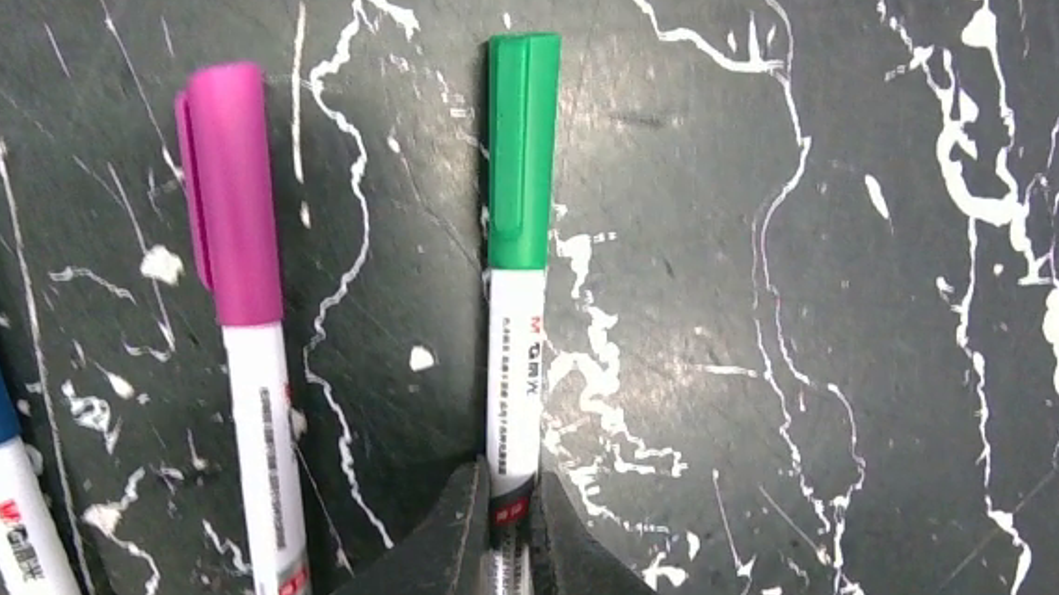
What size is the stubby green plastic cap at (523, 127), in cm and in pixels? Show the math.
True size ≈ 3.8 cm
Opposite edges: (522, 268), (525, 34)
Size in the image = √((525 − 522)² + (268 − 34)²) = 234 px
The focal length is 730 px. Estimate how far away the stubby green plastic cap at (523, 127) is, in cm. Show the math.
Depth = focal length × true size / size in the image = 730 × 3.8 / 234 = 11.9 cm
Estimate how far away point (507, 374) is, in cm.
13.6
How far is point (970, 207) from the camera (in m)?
0.160
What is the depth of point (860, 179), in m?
0.152
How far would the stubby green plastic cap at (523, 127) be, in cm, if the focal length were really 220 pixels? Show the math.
Depth = focal length × true size / size in the image = 220 × 3.8 / 234 = 3.6 cm
